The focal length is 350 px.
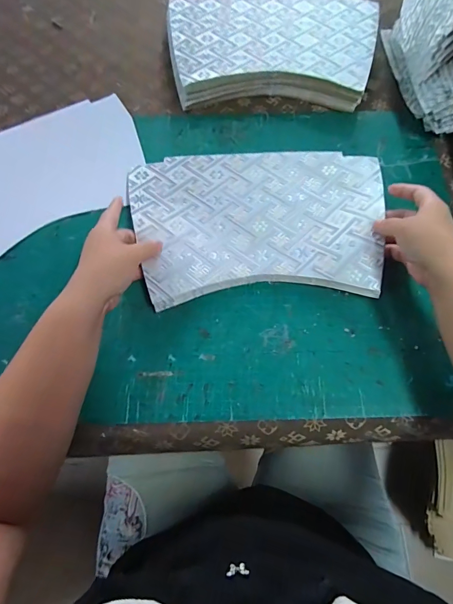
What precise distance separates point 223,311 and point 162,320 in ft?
0.234

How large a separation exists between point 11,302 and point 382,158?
20.65 inches

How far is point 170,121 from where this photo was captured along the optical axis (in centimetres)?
54.2

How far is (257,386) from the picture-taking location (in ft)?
1.241

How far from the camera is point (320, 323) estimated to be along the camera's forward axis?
401 millimetres

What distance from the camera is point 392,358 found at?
380mm

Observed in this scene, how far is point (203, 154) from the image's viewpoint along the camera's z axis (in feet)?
1.637

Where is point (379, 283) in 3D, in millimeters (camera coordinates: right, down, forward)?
(175, -21, 396)

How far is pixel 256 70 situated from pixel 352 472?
0.590 metres

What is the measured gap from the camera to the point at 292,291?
0.419 meters

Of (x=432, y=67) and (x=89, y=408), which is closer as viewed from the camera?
(x=89, y=408)

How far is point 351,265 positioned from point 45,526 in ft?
3.529

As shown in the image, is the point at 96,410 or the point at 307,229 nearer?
the point at 96,410

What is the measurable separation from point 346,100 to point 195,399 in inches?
18.82

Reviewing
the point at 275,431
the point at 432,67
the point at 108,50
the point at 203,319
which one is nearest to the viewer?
the point at 275,431

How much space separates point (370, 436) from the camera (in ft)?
1.233

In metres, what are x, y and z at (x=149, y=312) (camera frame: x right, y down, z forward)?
(-0.089, 0.012, 0.417)

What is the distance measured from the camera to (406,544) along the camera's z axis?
950 mm

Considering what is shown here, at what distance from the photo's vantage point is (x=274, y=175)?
0.481 metres

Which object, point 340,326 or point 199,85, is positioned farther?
point 199,85

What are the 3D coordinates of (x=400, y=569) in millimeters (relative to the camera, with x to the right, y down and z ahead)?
(217, 335, 422)

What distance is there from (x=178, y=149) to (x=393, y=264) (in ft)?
1.106

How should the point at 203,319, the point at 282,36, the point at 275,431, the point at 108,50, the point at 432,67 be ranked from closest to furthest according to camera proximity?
1. the point at 275,431
2. the point at 203,319
3. the point at 432,67
4. the point at 282,36
5. the point at 108,50
